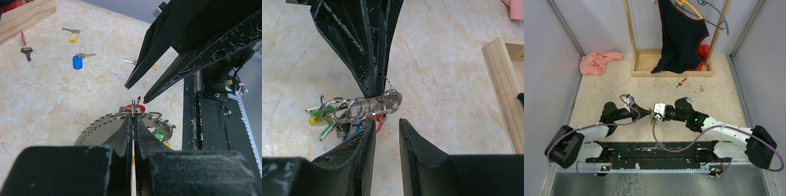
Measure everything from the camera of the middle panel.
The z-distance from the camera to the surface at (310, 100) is 28.0 cm.
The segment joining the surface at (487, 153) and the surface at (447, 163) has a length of 39.5 cm.
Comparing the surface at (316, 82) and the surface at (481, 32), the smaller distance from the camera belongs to the surface at (316, 82).
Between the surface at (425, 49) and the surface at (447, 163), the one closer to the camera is the surface at (447, 163).
